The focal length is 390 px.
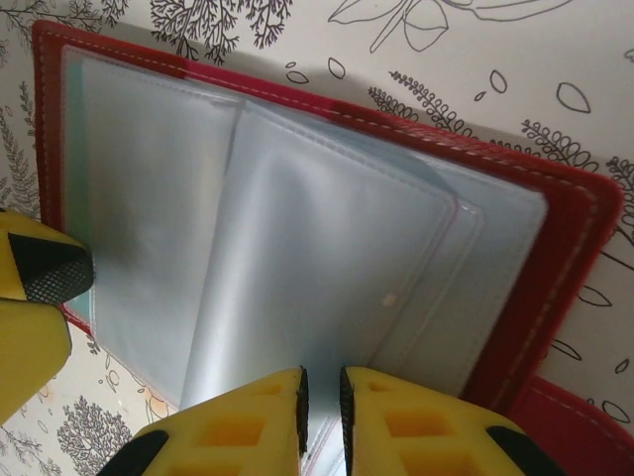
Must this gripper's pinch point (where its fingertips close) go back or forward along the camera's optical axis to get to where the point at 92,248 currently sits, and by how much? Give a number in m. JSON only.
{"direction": "forward", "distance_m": 0.041}

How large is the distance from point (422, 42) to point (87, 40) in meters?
0.104

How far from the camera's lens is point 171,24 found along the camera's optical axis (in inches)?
4.19

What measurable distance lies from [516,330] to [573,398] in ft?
0.061

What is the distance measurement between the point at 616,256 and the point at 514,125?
0.030 metres

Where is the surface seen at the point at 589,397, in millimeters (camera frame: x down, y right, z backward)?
(32, 54, -76)

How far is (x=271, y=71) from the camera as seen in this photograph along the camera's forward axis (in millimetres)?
95

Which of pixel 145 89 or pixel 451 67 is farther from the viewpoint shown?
pixel 145 89

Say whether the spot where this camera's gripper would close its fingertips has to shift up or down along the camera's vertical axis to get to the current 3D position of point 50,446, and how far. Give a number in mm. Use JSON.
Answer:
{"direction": "down", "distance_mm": 65}

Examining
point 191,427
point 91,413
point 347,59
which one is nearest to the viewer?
point 191,427

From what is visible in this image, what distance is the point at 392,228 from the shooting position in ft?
0.265

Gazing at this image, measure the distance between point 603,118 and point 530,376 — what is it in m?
0.051

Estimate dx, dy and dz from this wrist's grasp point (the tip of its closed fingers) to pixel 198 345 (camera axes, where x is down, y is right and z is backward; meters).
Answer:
(-0.004, -0.037, -0.021)

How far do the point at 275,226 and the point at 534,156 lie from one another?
0.184 feet

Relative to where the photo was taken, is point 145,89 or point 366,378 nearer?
point 366,378

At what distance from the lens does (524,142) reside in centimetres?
7.4

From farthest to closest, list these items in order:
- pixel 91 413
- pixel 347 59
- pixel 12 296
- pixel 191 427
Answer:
1. pixel 91 413
2. pixel 12 296
3. pixel 347 59
4. pixel 191 427

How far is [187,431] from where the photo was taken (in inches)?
2.44

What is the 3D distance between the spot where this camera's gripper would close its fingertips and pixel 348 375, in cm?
1.2

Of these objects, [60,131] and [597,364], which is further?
[60,131]

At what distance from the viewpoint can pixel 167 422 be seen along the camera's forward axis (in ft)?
0.213

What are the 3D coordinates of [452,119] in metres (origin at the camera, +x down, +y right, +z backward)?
(-0.024, 0.027, -0.079)

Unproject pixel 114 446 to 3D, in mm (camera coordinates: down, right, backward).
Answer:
(86, -85, -158)

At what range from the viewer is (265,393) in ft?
0.252

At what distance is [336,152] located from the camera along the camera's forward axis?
8.3 cm

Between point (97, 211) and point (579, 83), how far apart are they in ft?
0.445

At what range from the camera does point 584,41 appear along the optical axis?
0.067 metres
